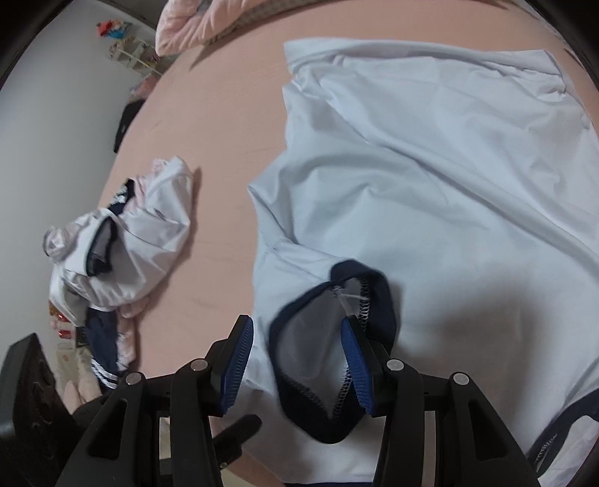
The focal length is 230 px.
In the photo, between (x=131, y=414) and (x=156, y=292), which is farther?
(x=156, y=292)

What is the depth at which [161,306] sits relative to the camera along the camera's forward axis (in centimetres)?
26.2

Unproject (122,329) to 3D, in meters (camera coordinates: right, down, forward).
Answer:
(-0.262, 0.102, 0.260)

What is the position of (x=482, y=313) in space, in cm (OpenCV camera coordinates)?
(9.6, 2.8, 9.1)

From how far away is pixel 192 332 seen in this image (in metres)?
0.22

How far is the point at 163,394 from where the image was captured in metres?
0.06

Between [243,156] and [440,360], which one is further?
[243,156]

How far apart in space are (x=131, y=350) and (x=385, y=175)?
0.38m

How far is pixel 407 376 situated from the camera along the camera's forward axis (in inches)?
2.58

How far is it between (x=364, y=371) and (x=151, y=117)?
0.88 m

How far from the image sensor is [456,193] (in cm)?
11.9

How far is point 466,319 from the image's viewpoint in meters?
0.10

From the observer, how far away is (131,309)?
0.27m

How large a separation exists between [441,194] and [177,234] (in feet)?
0.85

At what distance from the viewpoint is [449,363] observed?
0.09 m

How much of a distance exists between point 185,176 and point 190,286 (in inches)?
5.34

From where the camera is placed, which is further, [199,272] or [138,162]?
[138,162]

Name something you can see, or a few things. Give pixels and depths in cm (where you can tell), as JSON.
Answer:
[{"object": "grey floor", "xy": [56, 131]}, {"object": "white shirt", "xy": [430, 168], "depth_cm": 12.5}]
